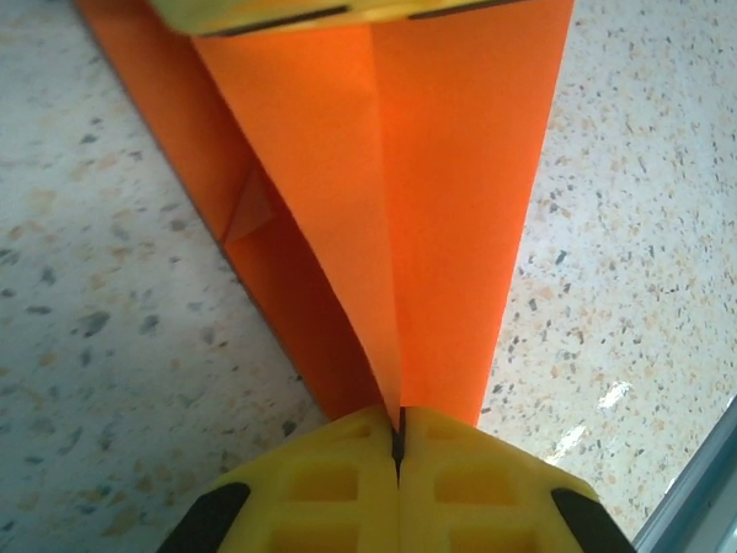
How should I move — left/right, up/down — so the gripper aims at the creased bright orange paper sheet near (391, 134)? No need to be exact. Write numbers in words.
zero centimetres to the left, five centimetres up
